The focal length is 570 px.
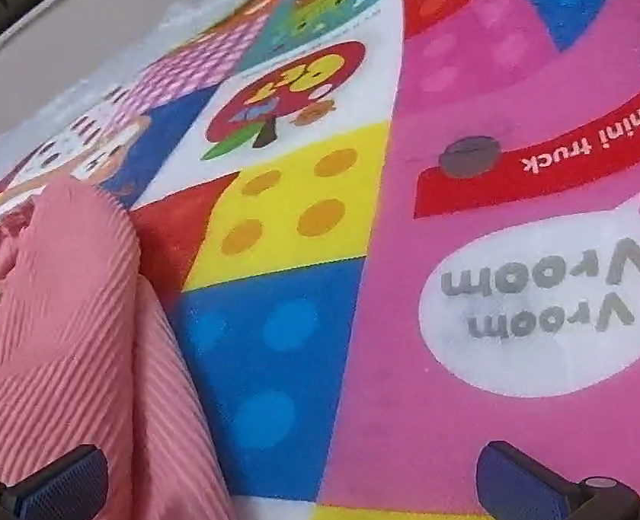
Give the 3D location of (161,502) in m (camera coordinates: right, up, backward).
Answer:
(-0.045, -0.069, -0.147)

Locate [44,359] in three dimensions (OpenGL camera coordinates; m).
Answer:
(-0.098, -0.034, -0.183)

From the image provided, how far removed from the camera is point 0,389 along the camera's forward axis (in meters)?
0.175

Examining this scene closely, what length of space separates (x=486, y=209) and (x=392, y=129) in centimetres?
9.0

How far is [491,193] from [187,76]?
450 millimetres

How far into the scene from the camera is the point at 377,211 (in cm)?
23.2

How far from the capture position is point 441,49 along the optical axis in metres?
0.309

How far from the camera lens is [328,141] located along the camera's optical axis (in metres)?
0.297

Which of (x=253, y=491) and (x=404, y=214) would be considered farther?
(x=404, y=214)

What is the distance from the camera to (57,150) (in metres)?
0.678

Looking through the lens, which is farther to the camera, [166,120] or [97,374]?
[166,120]

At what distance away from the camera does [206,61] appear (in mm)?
587

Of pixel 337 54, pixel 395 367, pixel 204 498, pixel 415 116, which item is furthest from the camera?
pixel 337 54

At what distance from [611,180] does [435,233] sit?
0.068 m

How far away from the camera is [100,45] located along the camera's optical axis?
1.946 meters

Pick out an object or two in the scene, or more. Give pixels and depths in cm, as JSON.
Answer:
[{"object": "bare mat", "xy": [549, 256], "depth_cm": 17.2}]

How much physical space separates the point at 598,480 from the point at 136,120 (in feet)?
1.785

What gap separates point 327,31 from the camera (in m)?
0.452
